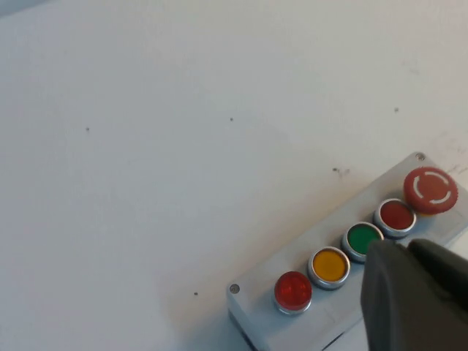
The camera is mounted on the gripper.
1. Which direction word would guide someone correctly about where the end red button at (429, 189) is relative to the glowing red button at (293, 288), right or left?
right
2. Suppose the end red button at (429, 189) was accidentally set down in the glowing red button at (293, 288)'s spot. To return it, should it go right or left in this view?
right
